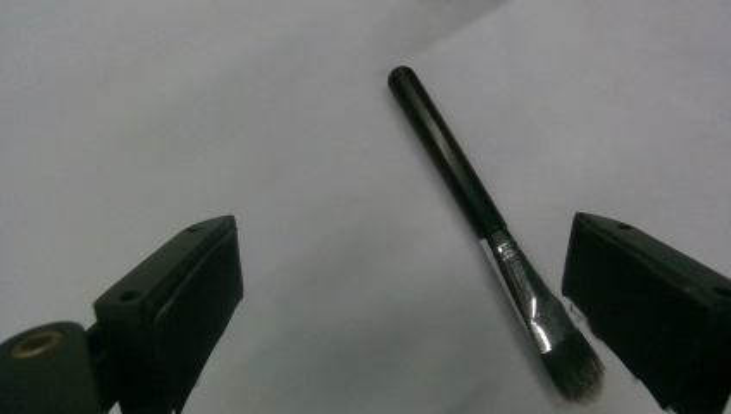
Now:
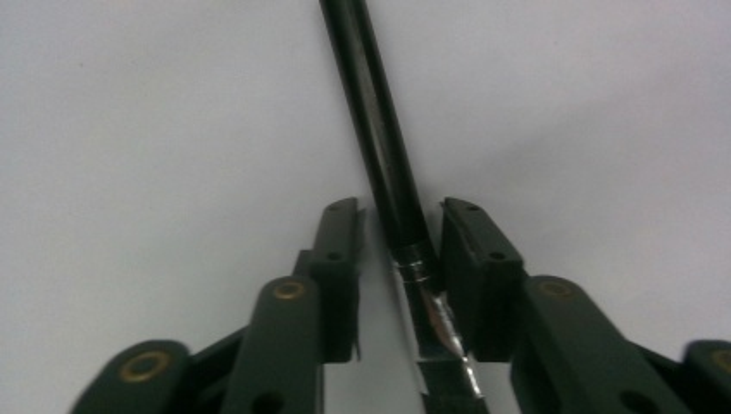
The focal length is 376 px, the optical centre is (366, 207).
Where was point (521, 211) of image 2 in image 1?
[549, 213]
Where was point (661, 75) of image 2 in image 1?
[626, 114]
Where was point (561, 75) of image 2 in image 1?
[559, 119]
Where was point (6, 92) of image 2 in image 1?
[183, 161]
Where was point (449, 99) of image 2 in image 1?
[486, 141]
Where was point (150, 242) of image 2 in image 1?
[282, 258]
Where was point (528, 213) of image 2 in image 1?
[554, 214]
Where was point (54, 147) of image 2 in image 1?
[214, 195]
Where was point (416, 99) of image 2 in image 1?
[463, 143]
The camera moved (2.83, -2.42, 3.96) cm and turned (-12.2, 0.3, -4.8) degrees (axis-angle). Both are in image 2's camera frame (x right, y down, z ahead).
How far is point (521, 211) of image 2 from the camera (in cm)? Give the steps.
Match in image 1: (549, 213)
Lens distortion: small
Without the rotation = (549, 213) rotated by (12.2, -0.3, 4.8) degrees = (552, 148)
Parallax in y = 148 - 211 = -63 px
Pixels from centre = 148 - 207 = -59 px
Depth = (focal length · move down - pixels from centre · move ahead) / parallax = (376 · (-2.42) - (-59) · 3.96) / (-63) = (-909.92 - (-233.64)) / (-63) = -676.28 / (-63) = 10.7 cm
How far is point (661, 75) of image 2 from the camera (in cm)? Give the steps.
Match in image 1: (626, 114)
Lens distortion: small
Without the rotation = (626, 114) rotated by (12.2, -0.3, 4.8) degrees = (653, 48)
Parallax in y = 48 - 75 = -27 px
Pixels from centre = 48 - 207 = -159 px
Depth = (focal length · move down - pixels from centre · move ahead) / parallax = (376 · (-2.42) - (-159) · 3.96) / (-27) = (-909.92 - (-629.64)) / (-27) = -280.28 / (-27) = 10.4 cm
